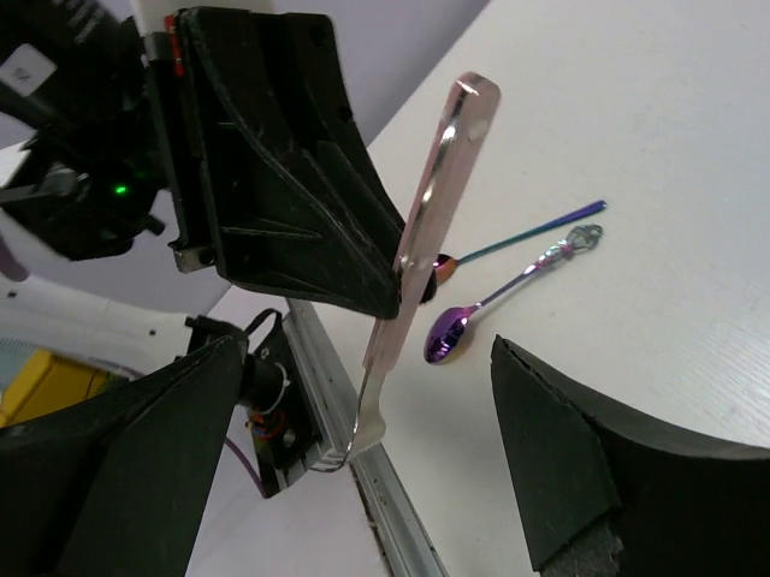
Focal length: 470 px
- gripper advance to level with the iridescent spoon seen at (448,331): 18 centimeters
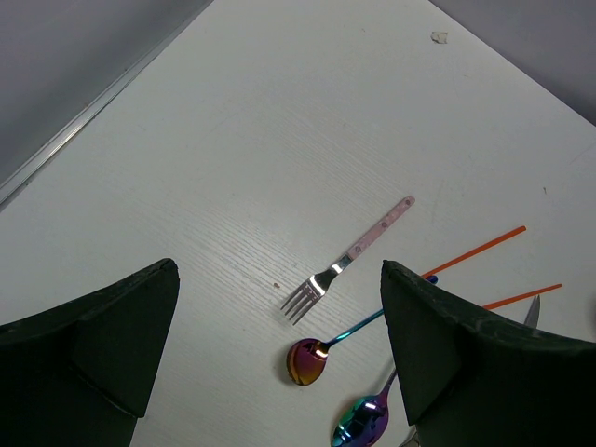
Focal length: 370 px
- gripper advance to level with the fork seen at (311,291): 11 centimeters
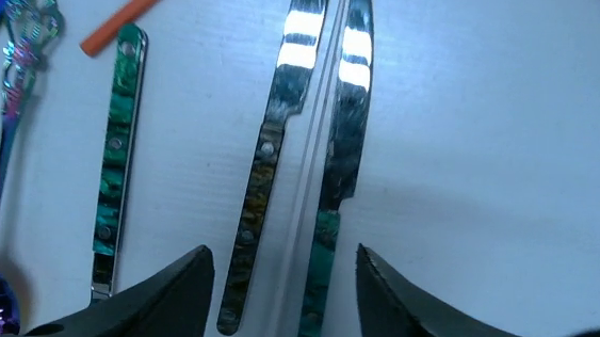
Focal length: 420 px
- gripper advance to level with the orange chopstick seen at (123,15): 12 centimeters
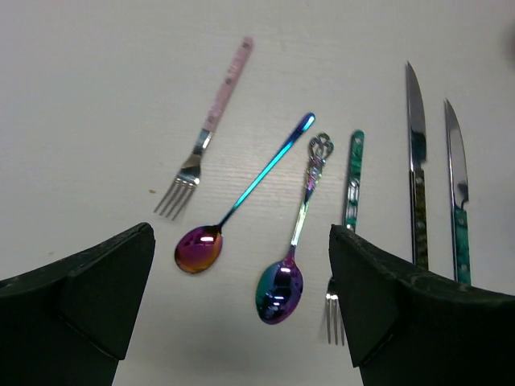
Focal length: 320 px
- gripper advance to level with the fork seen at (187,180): 14 centimeters
